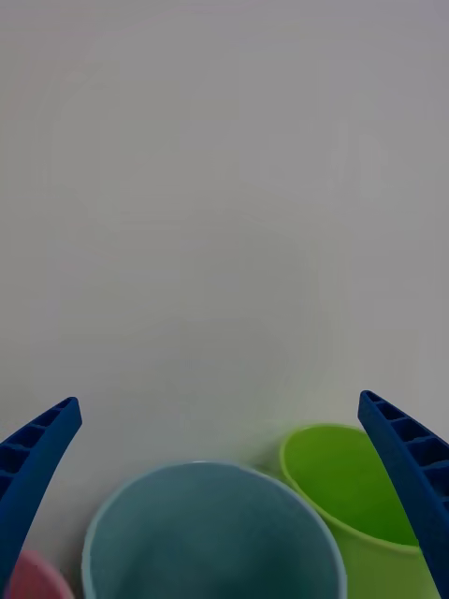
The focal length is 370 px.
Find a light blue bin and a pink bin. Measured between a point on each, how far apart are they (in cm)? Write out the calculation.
Light blue bin: at (195, 529), depth ≈ 31.0 cm
Pink bin: at (30, 575), depth ≈ 20.8 cm
Offset across the image ≈ 9.5 cm
Depth offset = 31.0 − 20.8 = 10.2 cm
Total distance = √(offset across the image² + depth offset²) = √(9.5² + 10.2²) = 13.9 cm
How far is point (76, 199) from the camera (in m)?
0.225
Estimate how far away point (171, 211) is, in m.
0.261
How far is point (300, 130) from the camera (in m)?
0.305
